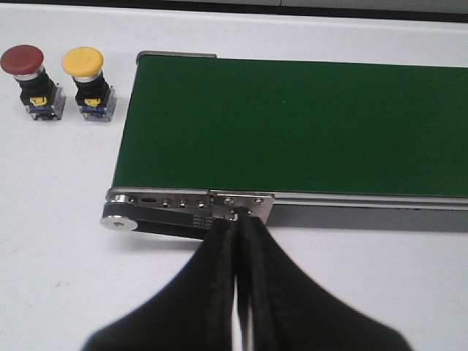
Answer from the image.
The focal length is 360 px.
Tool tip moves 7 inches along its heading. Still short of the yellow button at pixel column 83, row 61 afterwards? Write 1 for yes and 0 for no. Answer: 1
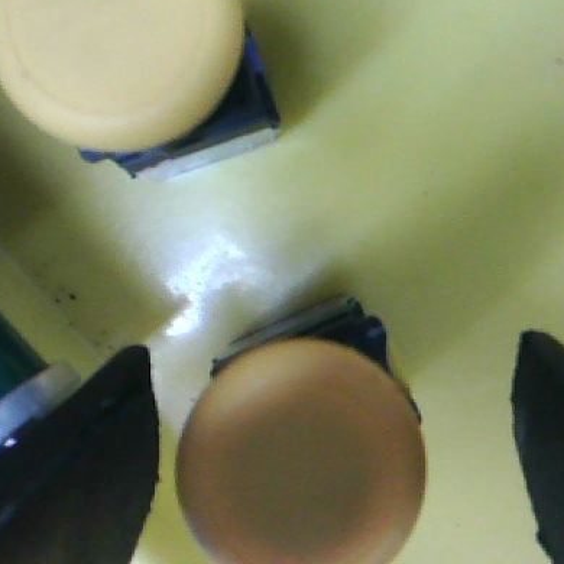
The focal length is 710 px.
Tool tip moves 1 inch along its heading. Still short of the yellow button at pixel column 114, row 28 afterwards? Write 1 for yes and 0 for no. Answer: 0
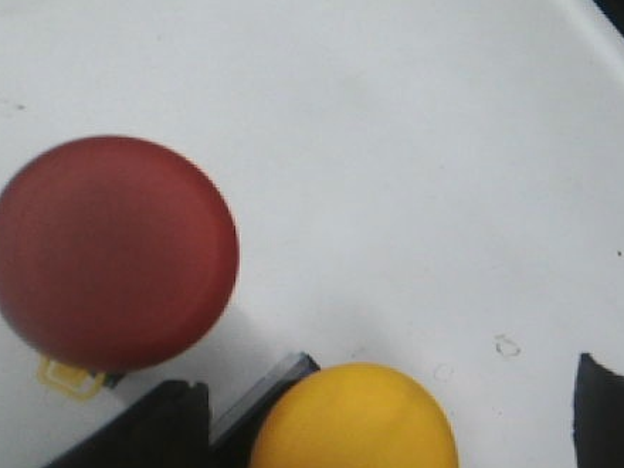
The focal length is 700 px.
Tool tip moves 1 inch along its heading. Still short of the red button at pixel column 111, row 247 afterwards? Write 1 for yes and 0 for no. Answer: 0
